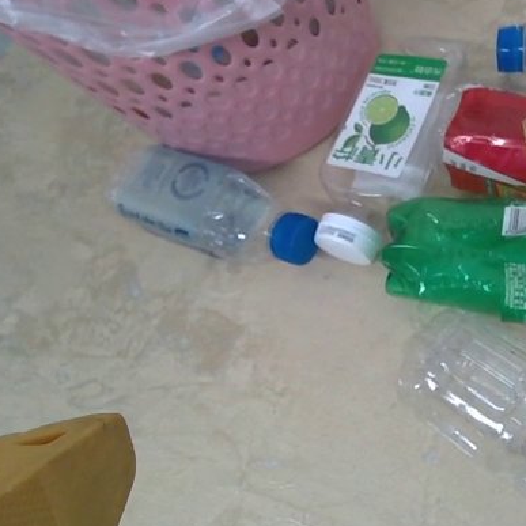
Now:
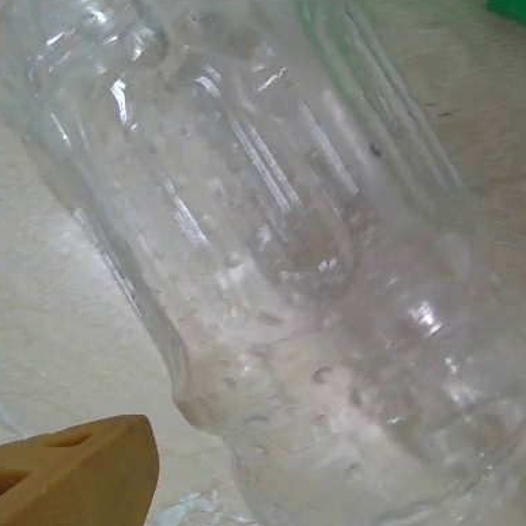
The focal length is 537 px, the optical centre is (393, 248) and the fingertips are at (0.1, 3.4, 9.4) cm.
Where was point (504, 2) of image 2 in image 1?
[505, 317]
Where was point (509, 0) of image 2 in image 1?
[506, 316]
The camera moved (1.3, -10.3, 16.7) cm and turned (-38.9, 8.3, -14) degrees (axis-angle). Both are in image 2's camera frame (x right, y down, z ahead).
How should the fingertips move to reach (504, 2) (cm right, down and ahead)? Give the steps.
Same point in image 1: (505, 317)
Lens distortion: too large to triangulate
Estimated depth ≈ 9.4 cm
Right of the camera = (x - centre x) × depth / focal length = (504 - 393) × 9.4 / 537 = 1.9 cm
Down from the camera = (y - centre y) × depth / focal length = (2 - 248) × 9.4 / 537 = -4.3 cm
From the fingertips = (right, down, depth) - fingertips = (1.9, -4.3, 9.4) - (0.1, 3.4, 9.4) = (1.8, -7.7, 0.0) cm
Between the fingers? no
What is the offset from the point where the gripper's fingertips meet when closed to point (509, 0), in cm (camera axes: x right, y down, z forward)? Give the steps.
Same point in image 1: (506, 316)
Lens distortion: too large to triangulate
Estimated depth ≈ 9.3 cm
Right of the camera = (x - centre x) × depth / focal length = (509 - 393) × 9.3 / 537 = 2.0 cm
Down from the camera = (y - centre y) × depth / focal length = (0 - 248) × 9.3 / 537 = -4.3 cm
From the fingertips = (right, down, depth) - fingertips = (2.0, -4.3, 9.3) - (0.1, 3.4, 9.4) = (1.9, -7.7, -0.1) cm
Between the fingers? no
